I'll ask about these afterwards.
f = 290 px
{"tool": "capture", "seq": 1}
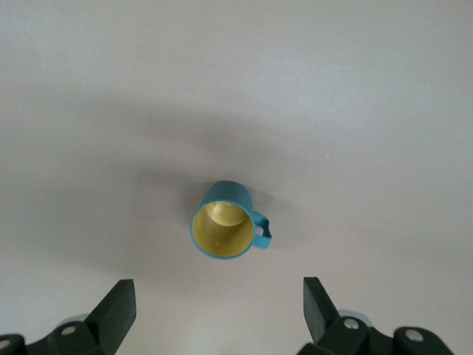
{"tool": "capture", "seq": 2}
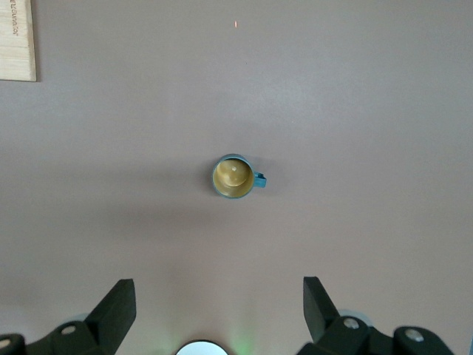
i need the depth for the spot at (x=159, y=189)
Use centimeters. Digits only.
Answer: 64.0
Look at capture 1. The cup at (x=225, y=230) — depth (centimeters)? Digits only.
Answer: 43.3
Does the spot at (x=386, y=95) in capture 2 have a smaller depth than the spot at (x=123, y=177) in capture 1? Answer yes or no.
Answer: no
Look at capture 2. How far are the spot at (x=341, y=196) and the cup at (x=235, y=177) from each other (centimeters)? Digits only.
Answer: 24.4
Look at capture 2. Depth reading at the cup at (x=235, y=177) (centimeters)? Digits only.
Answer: 63.2
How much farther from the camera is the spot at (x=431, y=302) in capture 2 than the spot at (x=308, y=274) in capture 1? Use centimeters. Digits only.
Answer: 23.0
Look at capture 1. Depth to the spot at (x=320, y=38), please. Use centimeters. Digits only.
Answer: 37.1
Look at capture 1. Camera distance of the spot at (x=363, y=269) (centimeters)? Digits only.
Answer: 45.1
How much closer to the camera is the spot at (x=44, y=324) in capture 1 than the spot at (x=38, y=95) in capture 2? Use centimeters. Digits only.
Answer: 8.0
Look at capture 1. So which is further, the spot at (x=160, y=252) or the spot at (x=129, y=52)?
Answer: spot at (x=160, y=252)
